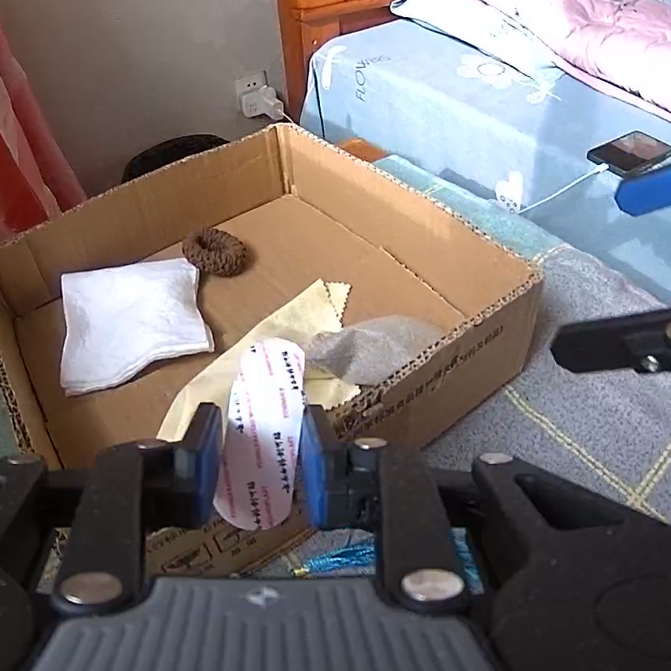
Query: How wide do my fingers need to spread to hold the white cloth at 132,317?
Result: The white cloth at 132,317 is roughly 8.5 centimetres across.
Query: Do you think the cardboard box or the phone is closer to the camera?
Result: Of the cardboard box and the phone, the lower depth value goes to the cardboard box.
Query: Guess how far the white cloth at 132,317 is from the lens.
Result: In this image, the depth of the white cloth at 132,317 is roughly 34.7 centimetres.
